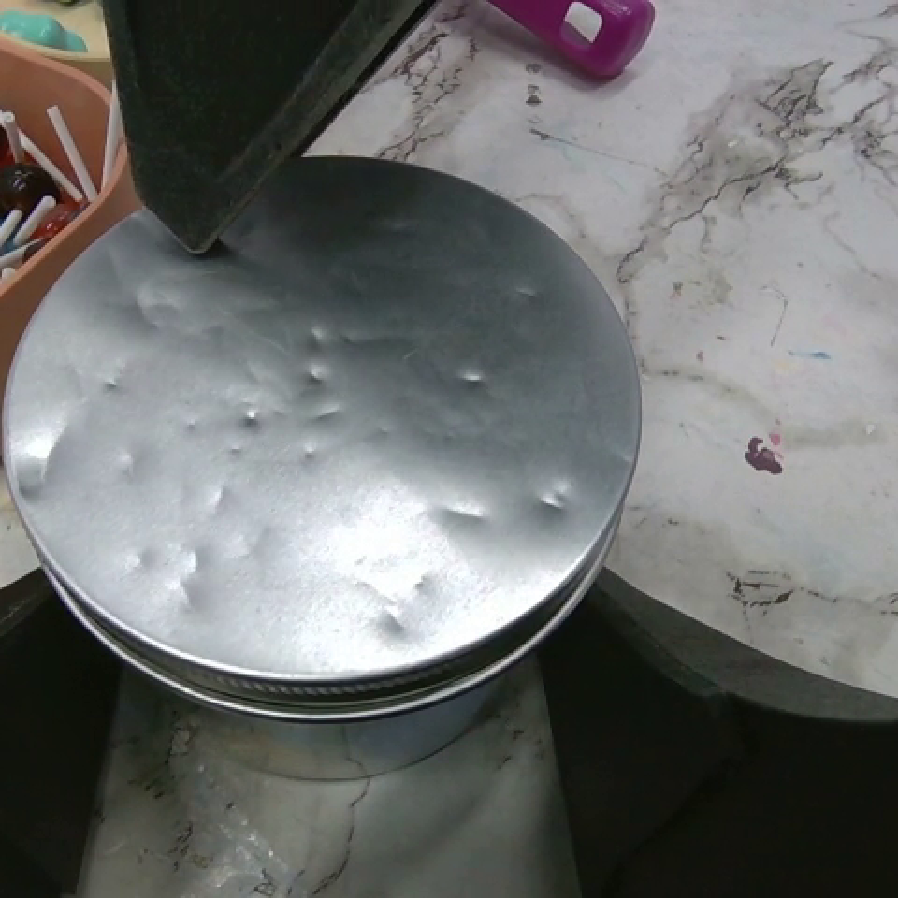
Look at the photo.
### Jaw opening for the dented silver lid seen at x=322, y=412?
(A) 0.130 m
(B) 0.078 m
(B)

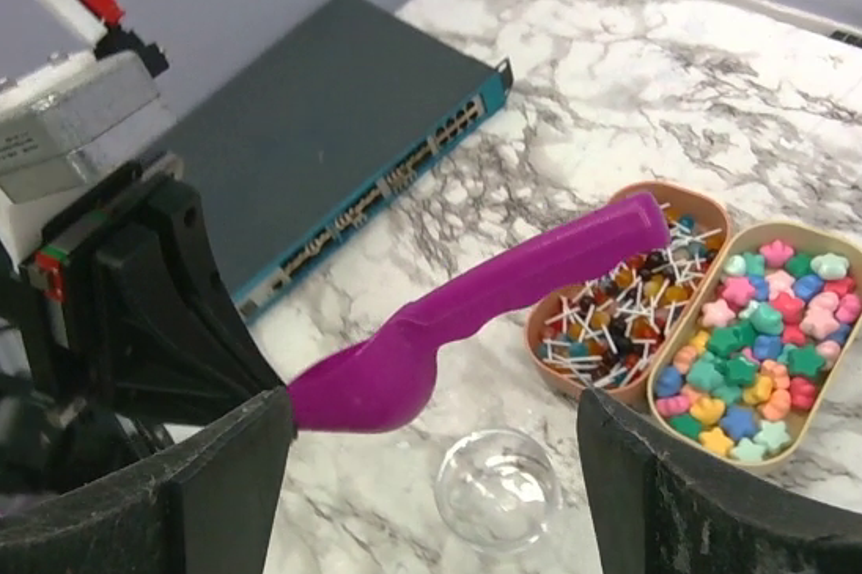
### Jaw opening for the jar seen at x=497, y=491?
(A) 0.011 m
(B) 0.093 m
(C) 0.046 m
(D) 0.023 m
(B)

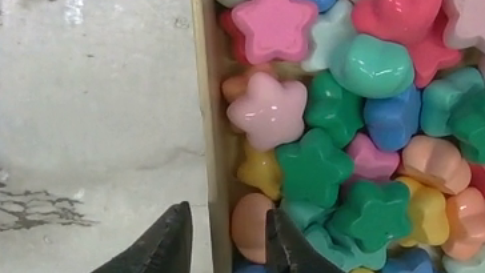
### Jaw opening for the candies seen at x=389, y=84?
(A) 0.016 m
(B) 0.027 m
(A)

